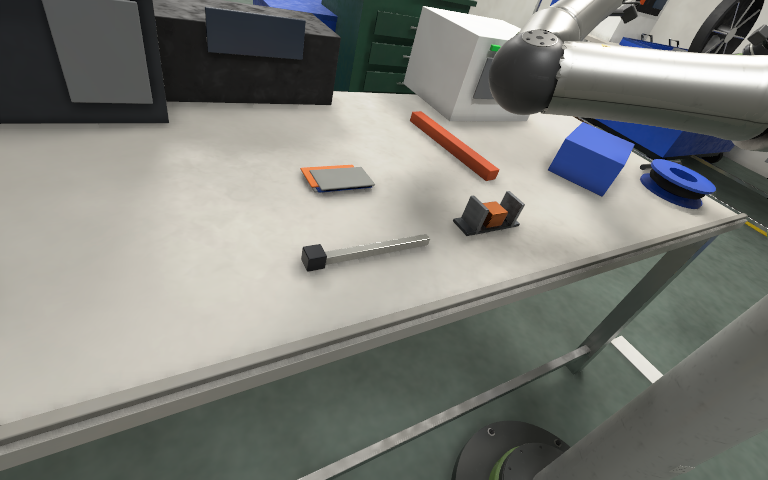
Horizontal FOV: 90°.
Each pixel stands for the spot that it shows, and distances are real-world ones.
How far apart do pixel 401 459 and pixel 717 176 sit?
15.796 feet

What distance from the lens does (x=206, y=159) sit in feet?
2.473

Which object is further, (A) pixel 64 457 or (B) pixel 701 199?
(B) pixel 701 199

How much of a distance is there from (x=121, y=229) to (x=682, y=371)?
3.301 feet

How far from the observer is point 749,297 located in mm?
2438

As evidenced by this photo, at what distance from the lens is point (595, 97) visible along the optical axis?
1.431ft

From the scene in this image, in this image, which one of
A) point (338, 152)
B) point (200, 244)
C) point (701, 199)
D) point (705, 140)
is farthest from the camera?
point (705, 140)

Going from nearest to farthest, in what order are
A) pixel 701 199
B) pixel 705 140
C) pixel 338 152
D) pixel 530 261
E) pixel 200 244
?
pixel 200 244, pixel 530 261, pixel 338 152, pixel 701 199, pixel 705 140

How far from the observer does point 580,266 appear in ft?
2.449

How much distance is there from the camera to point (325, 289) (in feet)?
1.869

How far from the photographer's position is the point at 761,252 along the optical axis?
9.756 feet

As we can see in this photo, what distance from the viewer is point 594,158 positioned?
3.305ft

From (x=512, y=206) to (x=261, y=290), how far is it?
1.727ft

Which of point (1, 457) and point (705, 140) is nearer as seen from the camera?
point (1, 457)

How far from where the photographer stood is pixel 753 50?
2.576 ft

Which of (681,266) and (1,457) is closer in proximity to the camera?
(1,457)

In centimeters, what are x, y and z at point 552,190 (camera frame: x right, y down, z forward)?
(43.9, -12.9, 99.9)

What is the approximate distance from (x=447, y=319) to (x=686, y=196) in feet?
3.126

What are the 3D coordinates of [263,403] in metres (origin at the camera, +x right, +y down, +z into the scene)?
(-0.397, 0.538, 1.263)

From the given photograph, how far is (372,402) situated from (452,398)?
308 mm

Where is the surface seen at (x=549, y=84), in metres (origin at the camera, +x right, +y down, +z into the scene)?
(0.188, -0.177, 0.437)

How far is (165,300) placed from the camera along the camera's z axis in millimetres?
495

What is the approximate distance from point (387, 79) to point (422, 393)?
268.1cm
